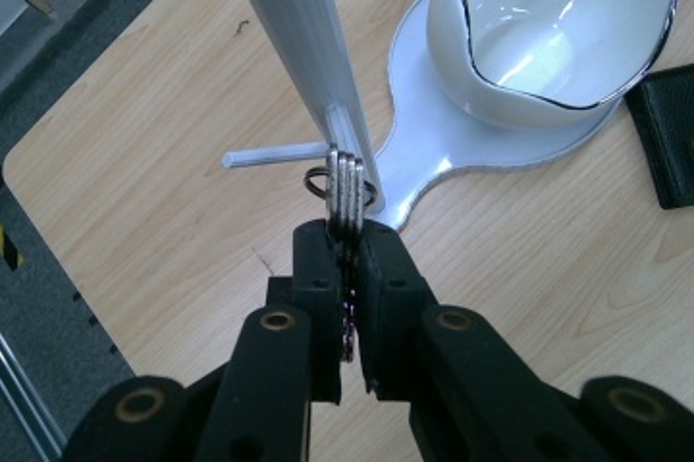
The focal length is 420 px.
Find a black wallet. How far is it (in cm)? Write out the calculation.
Position in the image: (666, 101)
Edge pixels: (666, 72), (666, 208)
Size in pixels = 208 - 72 = 136 px
True size ≈ 9.2 cm
Distance from the camera = focal length · true size / size in pixels = 420 · 9.2 / 136 = 28.4 cm
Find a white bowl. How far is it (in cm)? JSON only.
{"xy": [540, 60], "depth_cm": 30.0}
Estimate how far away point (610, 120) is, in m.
0.298
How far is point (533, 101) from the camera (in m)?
0.232
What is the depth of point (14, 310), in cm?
114.6
